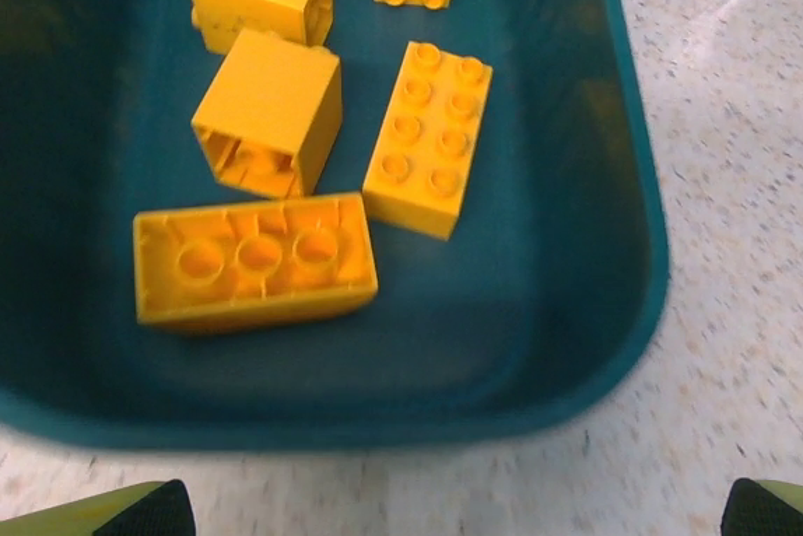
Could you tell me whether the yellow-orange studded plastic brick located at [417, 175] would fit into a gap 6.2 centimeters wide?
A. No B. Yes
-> B
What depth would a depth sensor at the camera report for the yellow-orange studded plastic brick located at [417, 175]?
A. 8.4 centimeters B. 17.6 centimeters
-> B
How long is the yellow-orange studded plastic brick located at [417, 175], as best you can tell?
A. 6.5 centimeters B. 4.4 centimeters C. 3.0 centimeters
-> A
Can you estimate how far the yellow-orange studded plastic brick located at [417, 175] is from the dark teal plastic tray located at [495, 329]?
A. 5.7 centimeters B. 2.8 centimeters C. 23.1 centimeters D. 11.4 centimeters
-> A
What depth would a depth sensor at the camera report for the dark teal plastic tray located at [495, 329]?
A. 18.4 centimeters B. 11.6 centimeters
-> A
